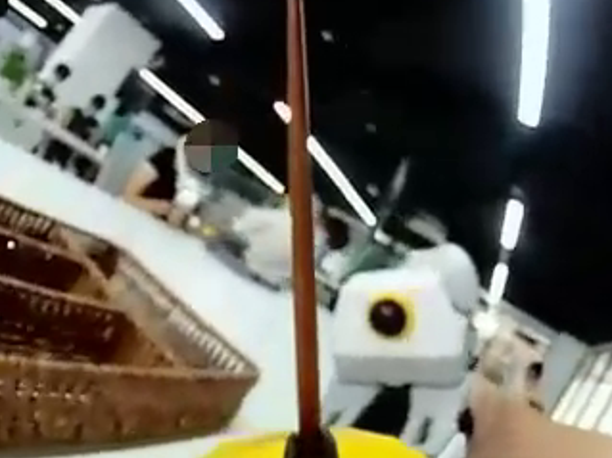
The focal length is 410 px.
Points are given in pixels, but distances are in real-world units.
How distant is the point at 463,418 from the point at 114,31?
4.333m

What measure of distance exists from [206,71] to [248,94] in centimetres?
56.9

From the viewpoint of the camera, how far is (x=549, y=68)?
214.3 cm

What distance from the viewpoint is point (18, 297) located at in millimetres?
195

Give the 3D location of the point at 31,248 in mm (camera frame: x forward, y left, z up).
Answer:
(269, 217, -11)

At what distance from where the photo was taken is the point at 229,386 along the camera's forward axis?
275mm

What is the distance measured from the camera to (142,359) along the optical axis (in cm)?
25.7

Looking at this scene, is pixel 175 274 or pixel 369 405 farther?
pixel 175 274

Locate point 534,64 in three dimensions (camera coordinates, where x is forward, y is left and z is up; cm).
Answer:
(212.2, -143.9, 106.4)

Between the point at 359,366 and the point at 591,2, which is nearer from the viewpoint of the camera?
the point at 359,366

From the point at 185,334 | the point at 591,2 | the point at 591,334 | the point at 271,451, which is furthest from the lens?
the point at 591,334

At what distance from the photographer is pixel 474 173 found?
376.8 centimetres

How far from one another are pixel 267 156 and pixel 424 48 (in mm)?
2478

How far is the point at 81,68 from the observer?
3.247m

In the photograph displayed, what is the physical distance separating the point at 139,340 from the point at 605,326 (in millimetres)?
5946

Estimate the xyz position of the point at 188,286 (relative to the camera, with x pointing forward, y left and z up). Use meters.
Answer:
(0.700, 0.209, -0.101)

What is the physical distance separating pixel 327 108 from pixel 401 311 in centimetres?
408.3

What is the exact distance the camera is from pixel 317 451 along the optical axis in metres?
0.099

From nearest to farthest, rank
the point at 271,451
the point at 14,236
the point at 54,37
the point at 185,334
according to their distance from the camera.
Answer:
the point at 271,451 < the point at 14,236 < the point at 185,334 < the point at 54,37

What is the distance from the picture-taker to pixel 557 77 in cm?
216.9

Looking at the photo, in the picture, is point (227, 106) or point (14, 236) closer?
point (14, 236)

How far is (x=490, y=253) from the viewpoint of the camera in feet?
15.416

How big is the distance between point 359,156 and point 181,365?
446.6cm
